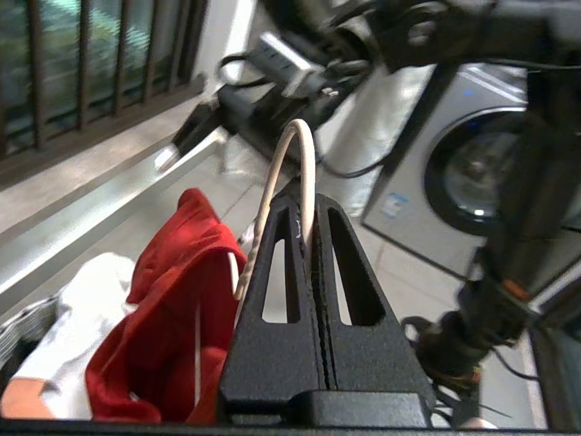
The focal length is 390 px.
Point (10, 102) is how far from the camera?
76.5 cm

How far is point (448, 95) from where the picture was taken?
129.2 cm

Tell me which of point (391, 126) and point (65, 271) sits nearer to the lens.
point (391, 126)

